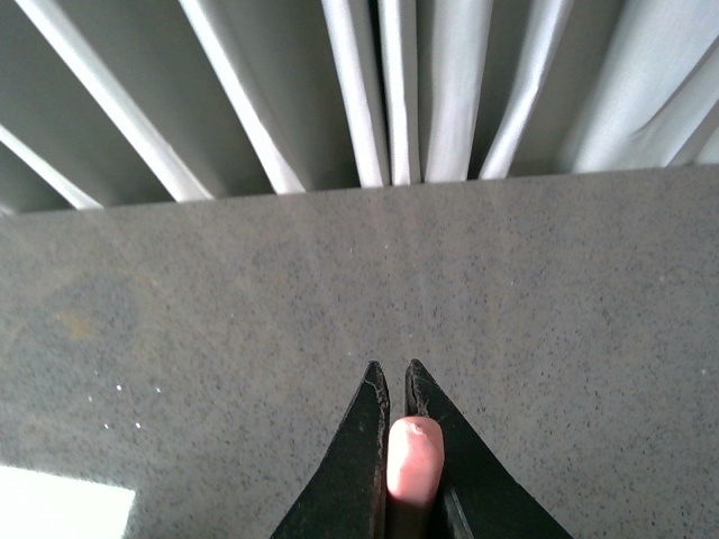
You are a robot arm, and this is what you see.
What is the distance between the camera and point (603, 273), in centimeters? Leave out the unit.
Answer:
39
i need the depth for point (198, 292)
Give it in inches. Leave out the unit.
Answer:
18
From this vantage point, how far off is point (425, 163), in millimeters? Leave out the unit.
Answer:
466
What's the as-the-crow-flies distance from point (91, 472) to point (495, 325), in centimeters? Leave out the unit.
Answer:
36
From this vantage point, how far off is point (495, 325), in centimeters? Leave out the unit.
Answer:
38
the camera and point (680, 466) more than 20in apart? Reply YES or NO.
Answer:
NO.
